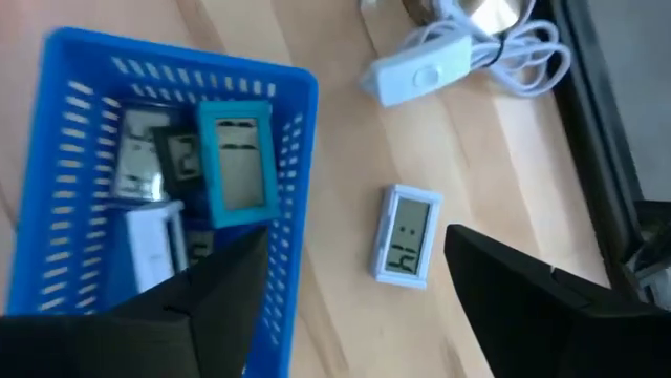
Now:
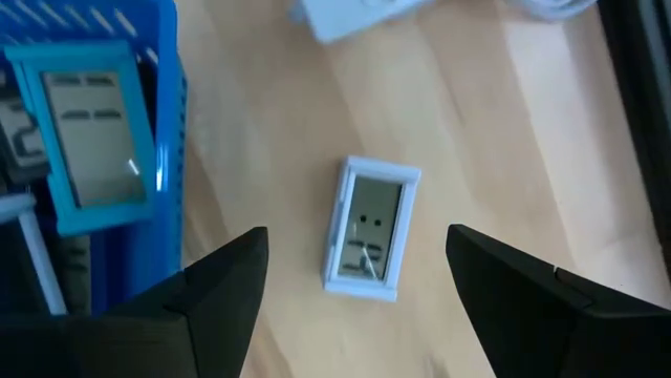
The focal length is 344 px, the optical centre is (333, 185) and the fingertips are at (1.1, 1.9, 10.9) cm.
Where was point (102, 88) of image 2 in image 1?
[247, 130]
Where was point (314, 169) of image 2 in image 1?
[366, 192]
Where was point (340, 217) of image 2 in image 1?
[388, 227]
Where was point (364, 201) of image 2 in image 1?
[404, 216]
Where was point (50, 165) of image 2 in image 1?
[213, 179]
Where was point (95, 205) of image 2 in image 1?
[236, 208]
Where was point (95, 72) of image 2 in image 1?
[245, 119]
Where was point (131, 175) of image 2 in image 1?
[259, 190]
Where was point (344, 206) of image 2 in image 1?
[390, 219]
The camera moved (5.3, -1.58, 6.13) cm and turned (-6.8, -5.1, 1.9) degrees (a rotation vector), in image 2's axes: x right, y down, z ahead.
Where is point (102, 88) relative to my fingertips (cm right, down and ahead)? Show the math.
Same point in image 1: (247, 130)
Lens distortion: small
Without the rotation = (247, 130) rotated by (6.8, 5.1, -1.9) degrees = (275, 91)
Disparity in x = 275 - 102 = 173 px
Pixels from centre = 275 - 333 = -58 px
Depth = (focal length * move right - pixels from centre * move ahead) / disparity = (344 * 5.3 - (-58) * 6.13) / 173 = (1823.2 - (-355.54)) / 173 = 2178.74 / 173 = 12.6 cm
Right of the camera = (x - centre x) * depth / focal length = (102 - 333) * 12.6 / 344 = -8.5 cm
Down from the camera = (y - centre y) * depth / focal length = (88 - 185) * 12.6 / 344 = -3.6 cm
From the fingertips = (right, down, depth) - fingertips = (-8.5, -3.6, 12.6) - (1.1, 1.9, 10.9) = (-9.6, -5.5, 1.7) cm
Between the fingers? no
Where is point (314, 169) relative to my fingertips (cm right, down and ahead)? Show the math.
Same point in image 1: (366, 192)
Lens distortion: small
Without the rotation = (366, 192) rotated by (6.8, 5.1, -1.9) degrees = (397, 149)
Disparity in x = 397 - 314 = 83 px
Pixels from centre = 397 - 333 = 64 px
Depth = (focal length * move right - pixels from centre * move ahead) / disparity = (344 * 5.3 - 64 * 6.13) / 83 = (1823.2 - 392.32) / 83 = 1430.88 / 83 = 17.2 cm
Right of the camera = (x - centre x) * depth / focal length = (314 - 333) * 17.2 / 344 = -1.0 cm
Down from the camera = (y - centre y) * depth / focal length = (169 - 185) * 17.2 / 344 = -0.8 cm
From the fingertips = (right, down, depth) - fingertips = (-1.0, -0.8, 17.2) - (1.1, 1.9, 10.9) = (-2.1, -2.7, 6.3) cm
Between the fingers? no
